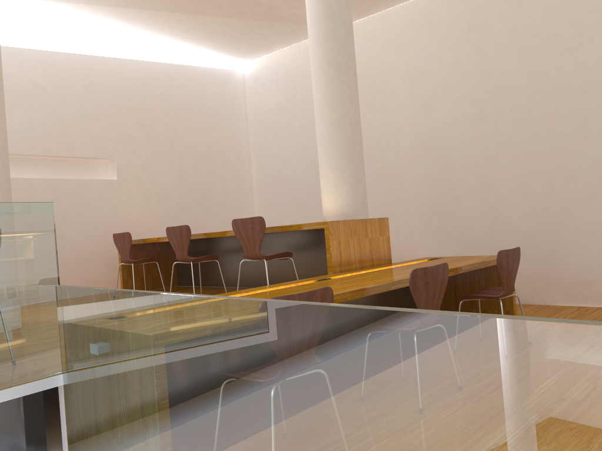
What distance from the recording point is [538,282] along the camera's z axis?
5.22 meters

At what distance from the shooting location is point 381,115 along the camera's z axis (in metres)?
6.41

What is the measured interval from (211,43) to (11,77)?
8.41 feet

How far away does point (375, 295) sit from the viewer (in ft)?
13.2

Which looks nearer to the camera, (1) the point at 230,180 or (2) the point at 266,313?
(2) the point at 266,313

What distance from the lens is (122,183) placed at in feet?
21.5

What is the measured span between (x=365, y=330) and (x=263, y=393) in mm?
378

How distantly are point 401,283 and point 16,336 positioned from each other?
1939 mm

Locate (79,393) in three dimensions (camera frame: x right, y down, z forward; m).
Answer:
(-0.92, 0.70, 2.17)

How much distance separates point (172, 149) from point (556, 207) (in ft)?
15.7

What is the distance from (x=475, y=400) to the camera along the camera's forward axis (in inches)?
32.0

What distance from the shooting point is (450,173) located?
5819 mm

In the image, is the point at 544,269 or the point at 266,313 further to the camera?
the point at 544,269

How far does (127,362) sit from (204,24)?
5539 millimetres

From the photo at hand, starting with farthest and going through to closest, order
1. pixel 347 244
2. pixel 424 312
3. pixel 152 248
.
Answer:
pixel 152 248
pixel 347 244
pixel 424 312

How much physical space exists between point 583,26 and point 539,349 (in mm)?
5110

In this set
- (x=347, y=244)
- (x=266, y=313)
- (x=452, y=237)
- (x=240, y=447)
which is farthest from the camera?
(x=452, y=237)

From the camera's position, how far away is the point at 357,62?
21.7 ft

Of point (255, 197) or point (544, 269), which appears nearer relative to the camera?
point (544, 269)

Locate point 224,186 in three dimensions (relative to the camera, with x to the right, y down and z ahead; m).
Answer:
(-1.13, -0.58, 7.71)

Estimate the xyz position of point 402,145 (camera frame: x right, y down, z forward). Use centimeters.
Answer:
(121, -95, 623)

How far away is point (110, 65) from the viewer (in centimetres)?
654

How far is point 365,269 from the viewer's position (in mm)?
3836
